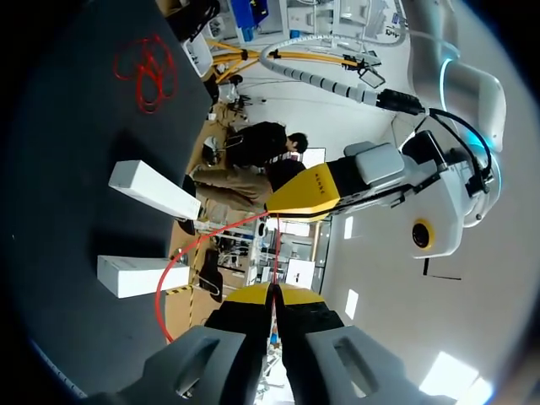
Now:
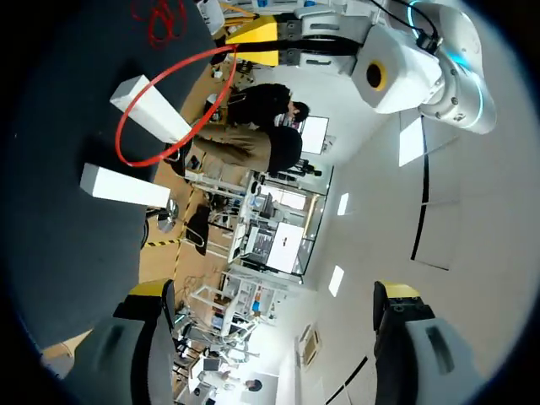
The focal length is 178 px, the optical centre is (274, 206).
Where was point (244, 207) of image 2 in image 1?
[253, 250]
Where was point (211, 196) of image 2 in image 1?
[218, 239]
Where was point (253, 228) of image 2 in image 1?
[264, 268]
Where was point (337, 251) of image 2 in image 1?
[349, 275]
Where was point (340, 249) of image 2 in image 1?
[351, 273]
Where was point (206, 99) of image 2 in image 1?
[203, 143]
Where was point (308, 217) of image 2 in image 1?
[314, 243]
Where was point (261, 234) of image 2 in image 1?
[273, 273]
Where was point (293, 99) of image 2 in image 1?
[289, 133]
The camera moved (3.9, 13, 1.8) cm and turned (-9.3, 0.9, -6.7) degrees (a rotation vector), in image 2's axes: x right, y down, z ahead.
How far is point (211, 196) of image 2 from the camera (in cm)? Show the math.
Match in image 1: (218, 239)
Lens distortion: small
Corrected for the turn = (218, 239) rotated by (9.3, -0.9, 6.7) degrees = (214, 203)
Disparity in y = 203 − 196 = 7 px, too small to triangulate
Depth ≈ 263.5 cm
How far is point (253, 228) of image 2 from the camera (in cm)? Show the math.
Match in image 1: (264, 268)
Lens distortion: small
Corrected for the turn = (264, 268) rotated by (9.3, -0.9, 6.7) degrees = (256, 236)
Disparity in y = 236 − 228 = 8 px, too small to triangulate
Depth ≈ 228.9 cm
